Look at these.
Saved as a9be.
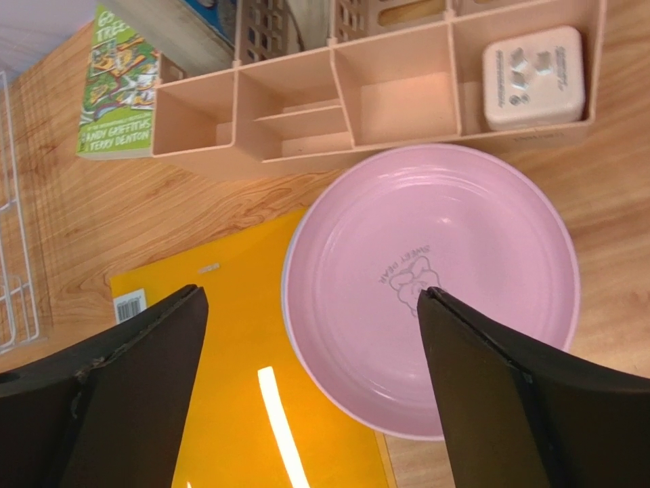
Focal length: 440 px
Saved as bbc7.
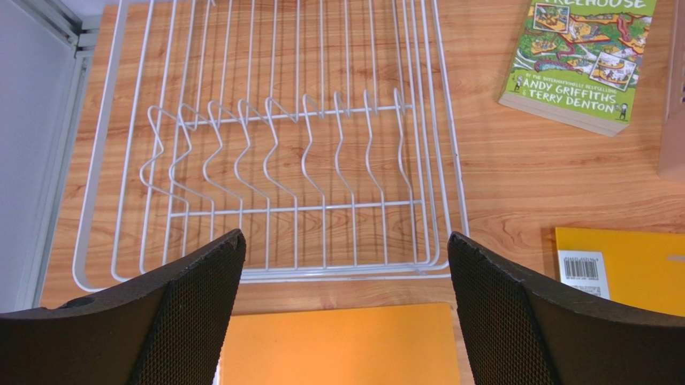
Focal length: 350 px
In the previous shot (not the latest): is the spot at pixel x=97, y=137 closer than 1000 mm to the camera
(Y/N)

Y.

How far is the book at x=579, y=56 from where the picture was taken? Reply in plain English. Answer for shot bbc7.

Roughly 388 mm.

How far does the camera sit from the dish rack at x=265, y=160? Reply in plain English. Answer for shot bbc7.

Estimated at 404 mm.

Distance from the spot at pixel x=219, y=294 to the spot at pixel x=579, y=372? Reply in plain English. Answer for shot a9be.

It's about 367 mm.

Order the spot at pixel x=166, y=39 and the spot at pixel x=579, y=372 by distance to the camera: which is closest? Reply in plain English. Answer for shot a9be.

Pretty sure it's the spot at pixel x=579, y=372.

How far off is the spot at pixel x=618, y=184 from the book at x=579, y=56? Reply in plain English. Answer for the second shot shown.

roughly 149 mm

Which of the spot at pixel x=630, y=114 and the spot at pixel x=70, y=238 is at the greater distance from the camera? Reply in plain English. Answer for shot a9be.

The more distant is the spot at pixel x=70, y=238.

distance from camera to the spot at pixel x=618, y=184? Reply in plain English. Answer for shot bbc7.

The camera is 371 mm from the spot at pixel x=618, y=184.

